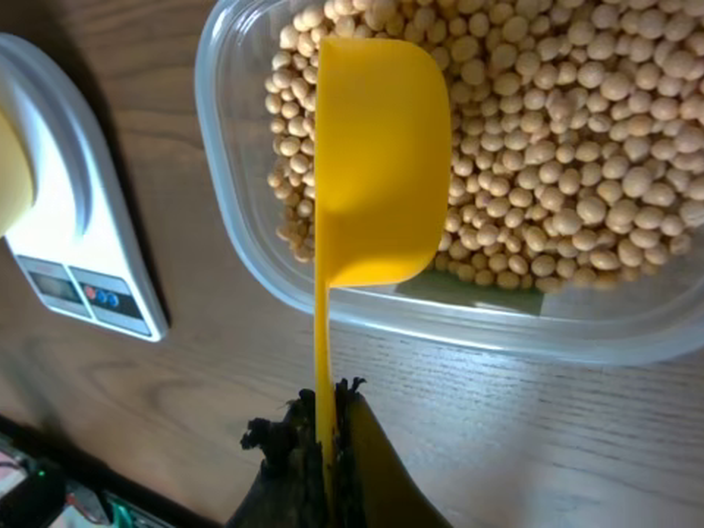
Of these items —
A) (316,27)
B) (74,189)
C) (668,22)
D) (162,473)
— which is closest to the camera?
(668,22)

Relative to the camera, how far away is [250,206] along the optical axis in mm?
180

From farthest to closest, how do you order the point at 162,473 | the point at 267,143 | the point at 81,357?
the point at 162,473
the point at 81,357
the point at 267,143

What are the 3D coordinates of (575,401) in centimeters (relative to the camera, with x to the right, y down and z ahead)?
(10.5, 6.5, 23.3)

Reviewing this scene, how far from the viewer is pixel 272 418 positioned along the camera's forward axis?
35.2cm

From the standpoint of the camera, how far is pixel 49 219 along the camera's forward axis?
0.993ft

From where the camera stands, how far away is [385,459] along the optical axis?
0.07 m

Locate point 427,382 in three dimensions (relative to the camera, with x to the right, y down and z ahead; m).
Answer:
(0.041, 0.066, 0.268)

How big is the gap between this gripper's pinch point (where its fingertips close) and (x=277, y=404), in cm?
25.9

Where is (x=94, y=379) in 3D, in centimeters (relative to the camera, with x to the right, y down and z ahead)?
(-26.2, 11.7, 46.3)

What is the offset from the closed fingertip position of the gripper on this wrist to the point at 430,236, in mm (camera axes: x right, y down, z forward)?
(26, -41, 17)

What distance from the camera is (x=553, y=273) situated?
0.15 metres

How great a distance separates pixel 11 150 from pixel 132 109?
0.250 feet

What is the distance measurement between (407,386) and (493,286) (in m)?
0.13

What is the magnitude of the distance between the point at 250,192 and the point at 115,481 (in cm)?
53.5

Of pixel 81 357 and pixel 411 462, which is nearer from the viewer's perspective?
pixel 411 462

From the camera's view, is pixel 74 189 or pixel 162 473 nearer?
pixel 74 189

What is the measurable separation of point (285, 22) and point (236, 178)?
0.180ft

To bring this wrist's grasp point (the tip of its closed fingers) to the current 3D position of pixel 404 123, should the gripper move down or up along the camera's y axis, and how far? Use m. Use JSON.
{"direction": "up", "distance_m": 0.065}

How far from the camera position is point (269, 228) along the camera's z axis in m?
0.18

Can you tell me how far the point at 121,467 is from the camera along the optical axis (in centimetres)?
53.4

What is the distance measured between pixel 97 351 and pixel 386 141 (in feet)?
1.40

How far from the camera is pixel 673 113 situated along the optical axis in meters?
0.13

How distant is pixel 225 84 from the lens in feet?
0.52

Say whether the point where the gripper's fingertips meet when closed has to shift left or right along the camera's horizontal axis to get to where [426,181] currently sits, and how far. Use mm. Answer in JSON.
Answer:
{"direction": "right", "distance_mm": 24}

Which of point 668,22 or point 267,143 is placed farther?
point 267,143

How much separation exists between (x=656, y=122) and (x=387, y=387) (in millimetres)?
197
